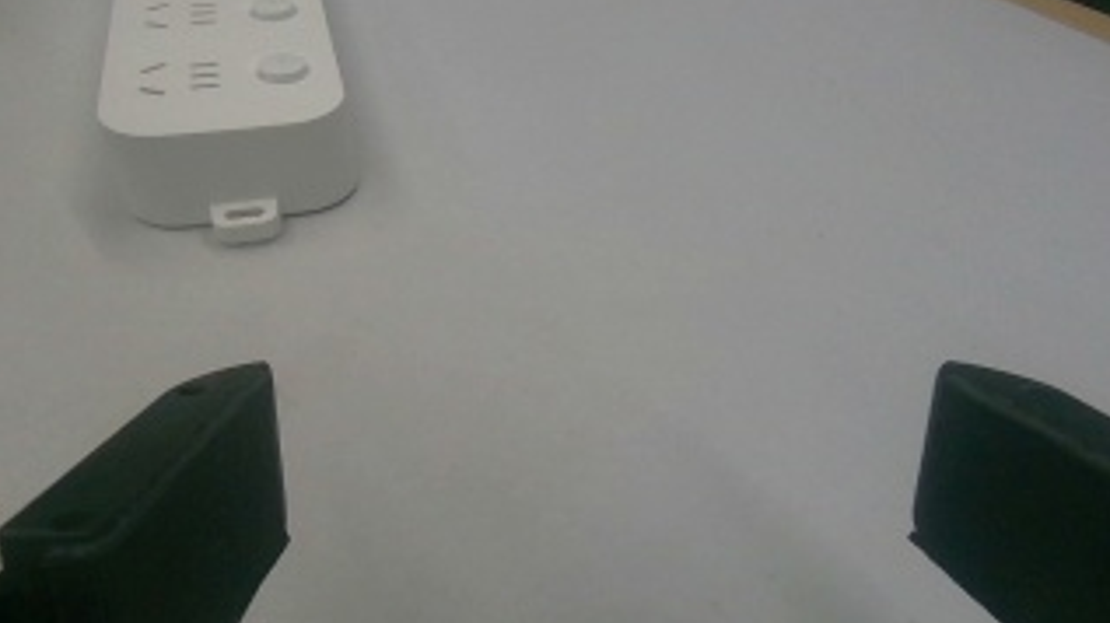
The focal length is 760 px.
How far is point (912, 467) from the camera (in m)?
0.18
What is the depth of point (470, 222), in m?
0.23
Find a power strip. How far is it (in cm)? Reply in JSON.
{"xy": [222, 113], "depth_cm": 20.9}
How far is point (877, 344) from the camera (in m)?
0.21
